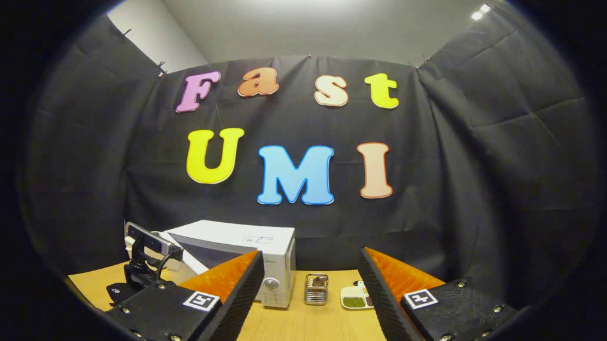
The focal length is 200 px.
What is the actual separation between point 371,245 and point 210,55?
117.20 inches

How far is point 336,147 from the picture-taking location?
0.895m

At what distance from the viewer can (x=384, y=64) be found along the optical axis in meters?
1.013

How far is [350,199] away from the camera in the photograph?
840 millimetres

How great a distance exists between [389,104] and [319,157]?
0.539m

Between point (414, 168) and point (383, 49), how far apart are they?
6.514 ft

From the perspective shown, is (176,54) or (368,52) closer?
(176,54)

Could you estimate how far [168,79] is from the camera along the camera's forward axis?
969mm

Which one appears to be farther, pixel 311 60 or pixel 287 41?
pixel 287 41

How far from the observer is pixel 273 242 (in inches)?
20.46

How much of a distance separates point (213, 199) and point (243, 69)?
0.876 meters

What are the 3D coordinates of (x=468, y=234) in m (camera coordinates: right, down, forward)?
(0.698, 0.311, 0.544)

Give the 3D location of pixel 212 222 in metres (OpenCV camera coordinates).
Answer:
(-0.399, 0.255, 0.745)

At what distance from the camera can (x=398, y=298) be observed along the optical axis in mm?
68

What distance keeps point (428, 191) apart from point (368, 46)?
211.6 cm

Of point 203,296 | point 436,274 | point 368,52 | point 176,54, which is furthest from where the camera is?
point 368,52

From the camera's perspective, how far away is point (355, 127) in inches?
35.95

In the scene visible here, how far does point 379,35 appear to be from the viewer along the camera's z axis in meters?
1.572

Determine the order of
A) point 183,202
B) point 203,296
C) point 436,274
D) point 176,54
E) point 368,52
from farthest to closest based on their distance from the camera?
1. point 368,52
2. point 176,54
3. point 183,202
4. point 436,274
5. point 203,296

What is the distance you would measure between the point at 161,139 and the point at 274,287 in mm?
1048

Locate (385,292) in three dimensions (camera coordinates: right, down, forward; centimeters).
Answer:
(4.4, 7.6, 7.8)

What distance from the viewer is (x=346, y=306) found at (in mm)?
410
